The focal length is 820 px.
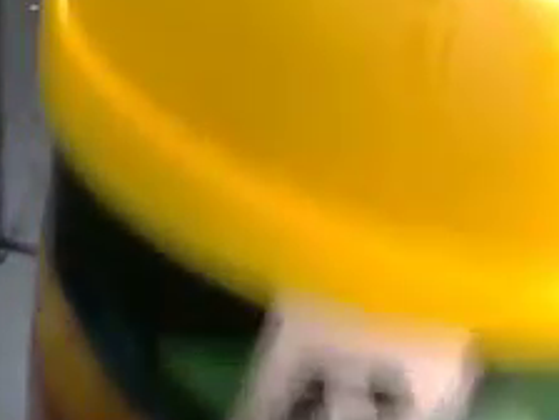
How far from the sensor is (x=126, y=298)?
0.223 feet

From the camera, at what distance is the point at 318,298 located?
60mm

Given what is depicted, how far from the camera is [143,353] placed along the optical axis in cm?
7.0

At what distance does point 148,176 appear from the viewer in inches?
2.41

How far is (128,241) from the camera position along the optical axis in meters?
0.065

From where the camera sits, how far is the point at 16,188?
30.6cm

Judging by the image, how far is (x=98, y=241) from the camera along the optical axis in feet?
0.222

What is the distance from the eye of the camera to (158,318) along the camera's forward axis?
0.219 ft

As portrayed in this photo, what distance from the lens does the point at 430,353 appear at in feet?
0.204
